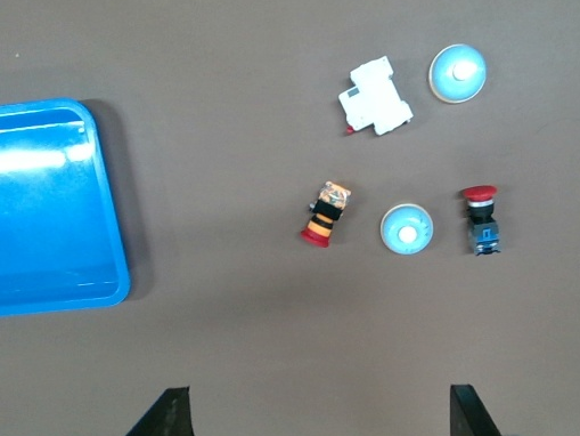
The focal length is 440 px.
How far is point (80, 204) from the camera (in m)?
0.574
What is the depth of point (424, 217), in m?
0.526
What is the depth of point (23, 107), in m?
0.519
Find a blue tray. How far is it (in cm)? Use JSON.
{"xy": [54, 257], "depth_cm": 59.3}
